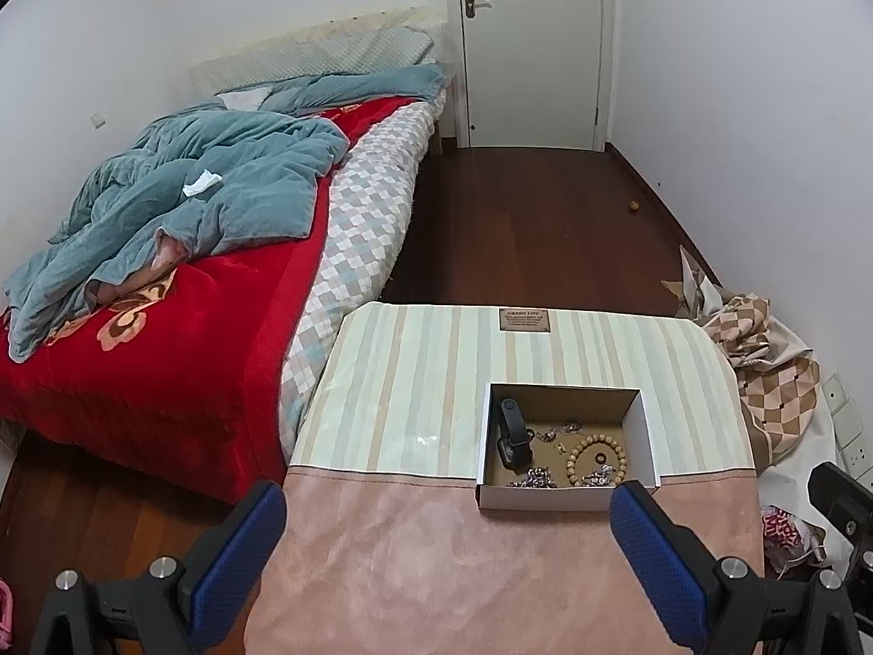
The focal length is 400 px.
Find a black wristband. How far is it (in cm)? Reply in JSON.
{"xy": [511, 437], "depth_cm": 41.7}
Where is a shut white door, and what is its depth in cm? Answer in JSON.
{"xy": [534, 37], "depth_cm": 162.8}
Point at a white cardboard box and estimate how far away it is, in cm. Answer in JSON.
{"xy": [544, 500], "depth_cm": 37.7}
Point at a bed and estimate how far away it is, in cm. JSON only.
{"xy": [184, 317], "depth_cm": 56.2}
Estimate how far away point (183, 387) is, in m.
0.495
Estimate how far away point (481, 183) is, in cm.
187.7
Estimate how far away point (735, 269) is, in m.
1.080
